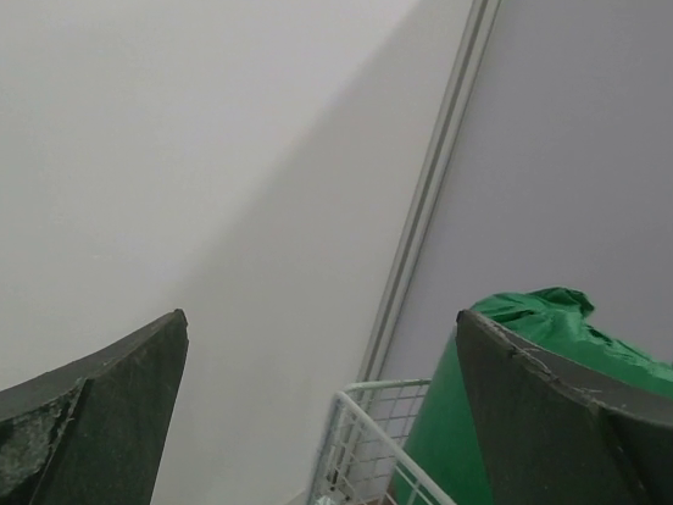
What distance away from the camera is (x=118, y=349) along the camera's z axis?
0.110 m

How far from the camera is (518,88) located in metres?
0.669

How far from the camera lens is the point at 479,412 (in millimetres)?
127

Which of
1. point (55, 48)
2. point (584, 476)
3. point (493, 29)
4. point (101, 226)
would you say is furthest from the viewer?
point (493, 29)

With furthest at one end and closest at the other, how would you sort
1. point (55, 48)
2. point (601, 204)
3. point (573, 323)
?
point (601, 204) → point (55, 48) → point (573, 323)

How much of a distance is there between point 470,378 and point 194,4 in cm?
34.0

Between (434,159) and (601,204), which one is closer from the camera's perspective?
(601,204)

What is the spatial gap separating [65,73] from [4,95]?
3.9 cm

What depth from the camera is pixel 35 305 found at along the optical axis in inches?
13.24

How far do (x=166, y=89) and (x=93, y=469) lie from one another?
1.067ft

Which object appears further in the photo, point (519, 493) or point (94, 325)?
point (94, 325)

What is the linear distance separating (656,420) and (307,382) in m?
0.643

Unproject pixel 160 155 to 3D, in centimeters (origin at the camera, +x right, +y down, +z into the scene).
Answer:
(-13.9, -7.6, 37.2)

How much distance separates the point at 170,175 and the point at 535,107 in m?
0.506

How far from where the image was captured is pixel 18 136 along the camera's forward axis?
290mm

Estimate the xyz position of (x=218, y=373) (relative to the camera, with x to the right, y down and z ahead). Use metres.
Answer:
(-0.130, 0.134, 0.518)

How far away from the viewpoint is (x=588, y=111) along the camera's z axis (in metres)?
0.615

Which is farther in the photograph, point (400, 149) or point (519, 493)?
point (400, 149)

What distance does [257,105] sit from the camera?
43.2 centimetres

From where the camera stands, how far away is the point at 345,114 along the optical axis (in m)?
0.537

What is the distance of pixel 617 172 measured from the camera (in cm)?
59.6

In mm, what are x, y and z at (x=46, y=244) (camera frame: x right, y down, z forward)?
(-203, -6, 326)

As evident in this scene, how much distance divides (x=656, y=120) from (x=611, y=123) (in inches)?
1.84
